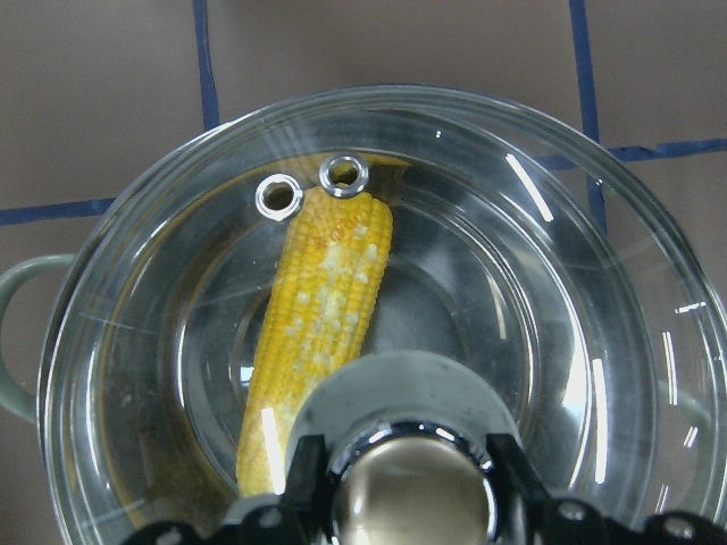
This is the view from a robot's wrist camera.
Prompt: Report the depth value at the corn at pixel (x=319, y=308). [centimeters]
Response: About 24.0 centimeters.

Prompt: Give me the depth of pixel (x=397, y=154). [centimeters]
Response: I'd estimate 21.3 centimeters.

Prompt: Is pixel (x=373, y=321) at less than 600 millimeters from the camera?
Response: yes

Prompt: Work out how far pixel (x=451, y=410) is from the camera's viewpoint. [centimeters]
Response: It's roughly 14.0 centimeters from the lens.

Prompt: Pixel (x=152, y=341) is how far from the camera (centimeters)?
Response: Maybe 22.5 centimeters.

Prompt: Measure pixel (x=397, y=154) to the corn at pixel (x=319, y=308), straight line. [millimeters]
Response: My estimate is 77 millimeters.

